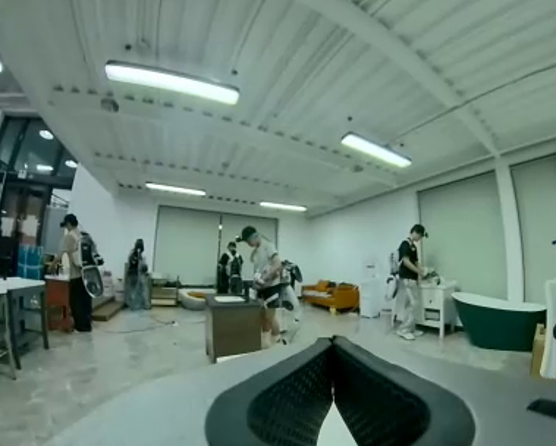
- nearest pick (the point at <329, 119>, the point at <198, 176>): the point at <329, 119>
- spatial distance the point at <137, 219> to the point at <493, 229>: 7.43 meters
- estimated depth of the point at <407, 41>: 1.31 meters
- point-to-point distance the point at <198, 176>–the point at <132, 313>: 3.10 meters
